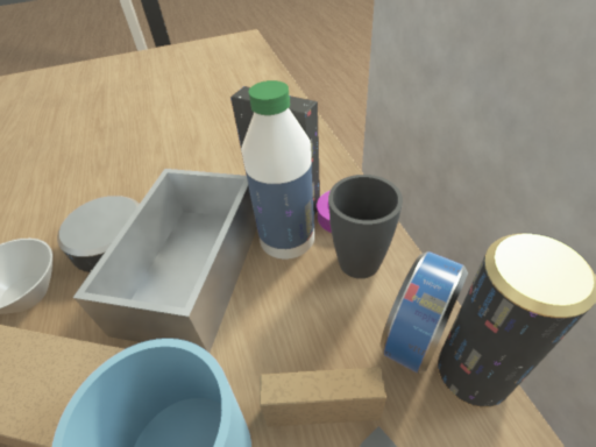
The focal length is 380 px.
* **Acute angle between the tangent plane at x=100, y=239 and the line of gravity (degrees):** 90
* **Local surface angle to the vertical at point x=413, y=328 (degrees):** 38
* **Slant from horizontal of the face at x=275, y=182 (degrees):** 90
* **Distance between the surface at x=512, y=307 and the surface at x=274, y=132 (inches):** 7.7
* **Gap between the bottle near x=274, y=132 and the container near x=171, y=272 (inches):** 0.3
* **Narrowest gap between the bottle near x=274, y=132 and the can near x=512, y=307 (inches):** 6.0
